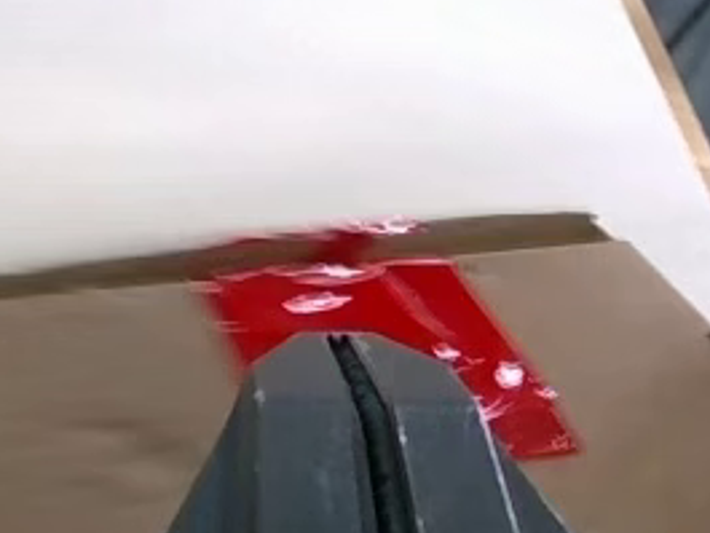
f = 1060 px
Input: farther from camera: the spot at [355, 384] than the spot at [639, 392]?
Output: No.
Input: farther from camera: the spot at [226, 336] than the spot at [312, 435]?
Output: Yes.
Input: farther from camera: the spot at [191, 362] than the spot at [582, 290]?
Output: No.
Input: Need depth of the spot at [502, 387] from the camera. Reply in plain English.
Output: Its depth is about 6.3 inches.
